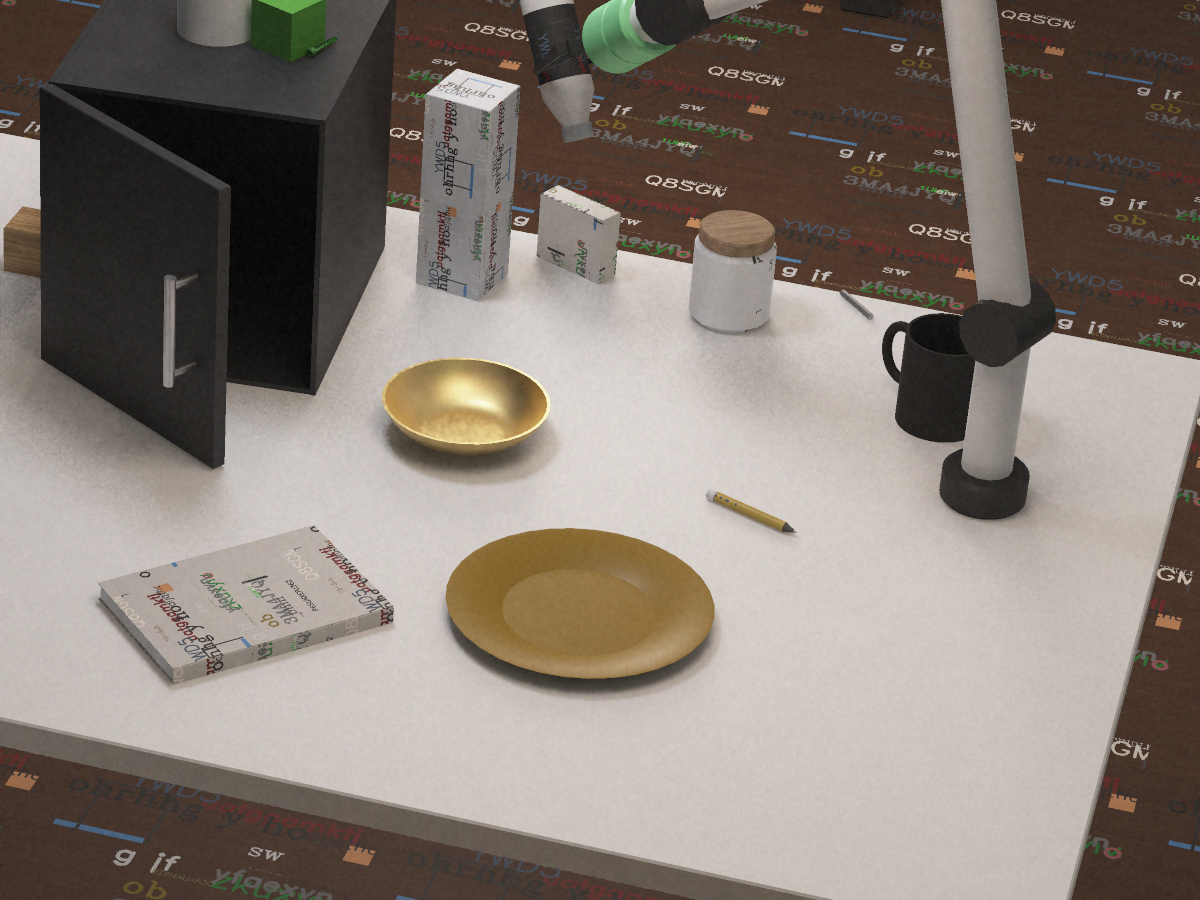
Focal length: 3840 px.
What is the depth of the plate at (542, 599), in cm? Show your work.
Physical size ≈ 23.5 cm
Edges: (446, 593), (713, 612)
Size in the image = √((713 − 446)² + (612 − 593)²) = 268 px
Distance from the camera = focal length × physical size ÷ size in the image = 3840 × 23.5 ÷ 268 = 336.7 cm
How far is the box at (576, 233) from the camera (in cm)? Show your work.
Physical size ≈ 9.0 cm
Edges: (539, 217), (616, 251)
Size in the image = √((616 − 539)² + (251 − 217)²) = 84 px
Distance from the camera = focal length × physical size ÷ size in the image = 3840 × 9.0 ÷ 84 = 411.4 cm
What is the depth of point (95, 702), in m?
3.221
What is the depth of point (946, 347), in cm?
371.8
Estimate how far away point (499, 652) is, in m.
3.300
